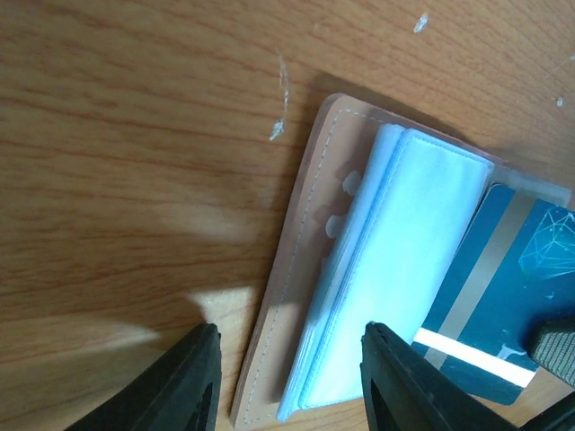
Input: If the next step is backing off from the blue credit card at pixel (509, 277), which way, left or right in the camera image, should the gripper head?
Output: left
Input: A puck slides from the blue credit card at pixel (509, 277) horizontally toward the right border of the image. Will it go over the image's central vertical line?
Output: no
